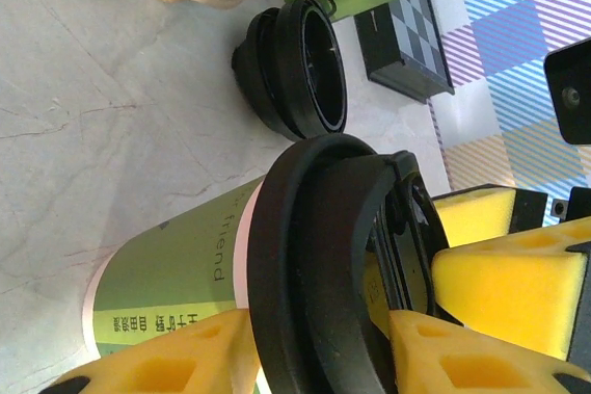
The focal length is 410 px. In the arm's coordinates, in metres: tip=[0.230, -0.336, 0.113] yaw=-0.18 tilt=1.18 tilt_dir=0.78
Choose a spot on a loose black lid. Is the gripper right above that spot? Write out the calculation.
Loose black lid: at (299, 64)
Going straight down, the gripper lands at: (316, 333)
Offset right in the picture ≈ 0.062 m (measured in the arm's xy plane; from this camera angle, the point appears left of the landing spot)
Offset up in the picture ≈ 0.142 m
Picture right, in the arm's axes = (cos(yaw), sin(yaw)) = (cos(-0.18), sin(-0.18)) = (0.984, -0.179)
Picture up, in the arm's axes = (-sin(yaw), cos(yaw)) = (0.179, 0.984)
Move = offset right × picture right + offset up × picture up = 0.062 × (0.984, -0.179) + 0.142 × (0.179, 0.984) = (0.086, 0.129) m
New position = tip + move = (0.230, -0.336) + (0.086, 0.129) = (0.316, -0.207) m
Length of the move = √(0.086² + 0.129²) = 0.155 m
Lined up (within 0.02 m)? 0.155 ≥ 0.02, so no
